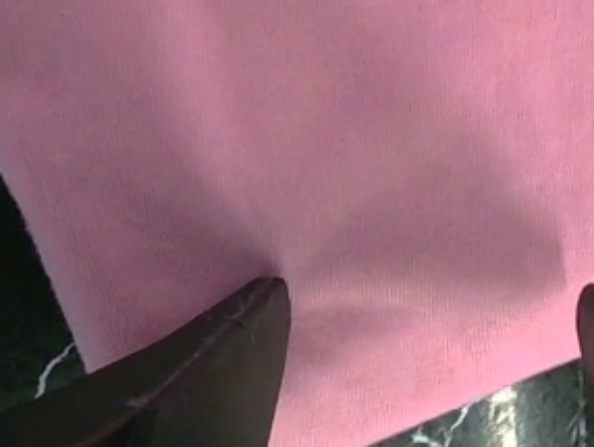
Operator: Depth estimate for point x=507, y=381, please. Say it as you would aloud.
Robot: seventeen centimetres
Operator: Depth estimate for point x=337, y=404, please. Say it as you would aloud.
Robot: sixteen centimetres
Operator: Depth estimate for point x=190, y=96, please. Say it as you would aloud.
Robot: thirteen centimetres
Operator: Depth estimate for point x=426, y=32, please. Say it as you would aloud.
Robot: thirteen centimetres
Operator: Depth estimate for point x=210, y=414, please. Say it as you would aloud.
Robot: eleven centimetres
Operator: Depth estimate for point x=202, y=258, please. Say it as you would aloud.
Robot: fourteen centimetres
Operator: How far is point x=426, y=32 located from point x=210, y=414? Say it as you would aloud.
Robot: seven centimetres
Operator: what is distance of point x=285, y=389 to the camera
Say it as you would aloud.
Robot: fifteen centimetres
